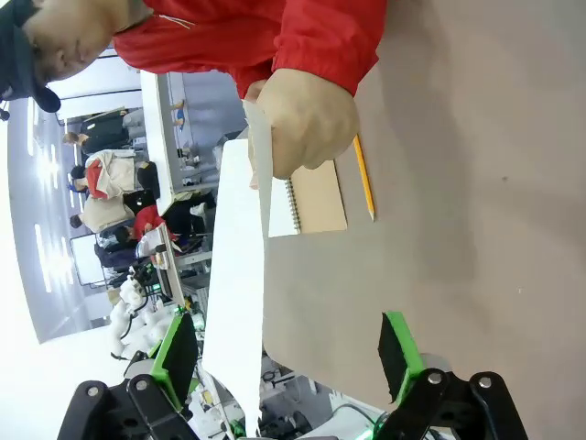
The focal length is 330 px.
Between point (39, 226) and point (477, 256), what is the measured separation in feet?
16.24

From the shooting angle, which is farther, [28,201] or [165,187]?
[28,201]

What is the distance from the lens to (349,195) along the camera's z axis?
0.49 metres

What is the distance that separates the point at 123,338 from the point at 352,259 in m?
2.25

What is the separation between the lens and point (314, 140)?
0.25 m

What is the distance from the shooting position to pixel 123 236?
11.661 ft

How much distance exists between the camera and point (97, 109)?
170.60 inches

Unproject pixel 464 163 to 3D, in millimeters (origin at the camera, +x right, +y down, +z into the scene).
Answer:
(180, -67, 314)

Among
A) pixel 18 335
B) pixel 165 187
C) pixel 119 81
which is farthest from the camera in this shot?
pixel 119 81

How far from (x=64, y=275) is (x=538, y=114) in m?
5.53

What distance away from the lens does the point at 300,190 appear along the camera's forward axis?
1.948 feet

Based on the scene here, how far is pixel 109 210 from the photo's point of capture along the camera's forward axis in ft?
11.13

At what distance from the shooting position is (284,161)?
24.2 cm

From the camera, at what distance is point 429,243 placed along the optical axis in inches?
14.87

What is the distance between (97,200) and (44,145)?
1.99 metres

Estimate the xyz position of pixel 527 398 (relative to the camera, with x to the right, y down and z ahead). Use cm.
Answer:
(26.6, 19.4, 27.5)

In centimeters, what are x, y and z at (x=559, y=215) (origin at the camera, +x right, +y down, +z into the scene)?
(24.1, -1.1, 23.3)

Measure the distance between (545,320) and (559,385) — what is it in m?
0.08

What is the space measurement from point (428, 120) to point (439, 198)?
89mm

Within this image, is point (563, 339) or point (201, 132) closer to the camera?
point (563, 339)

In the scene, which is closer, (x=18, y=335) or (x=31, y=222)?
(x=18, y=335)

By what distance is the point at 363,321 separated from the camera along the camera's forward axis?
516 millimetres

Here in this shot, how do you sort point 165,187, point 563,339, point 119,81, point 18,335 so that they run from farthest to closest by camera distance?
point 119,81 → point 18,335 → point 165,187 → point 563,339
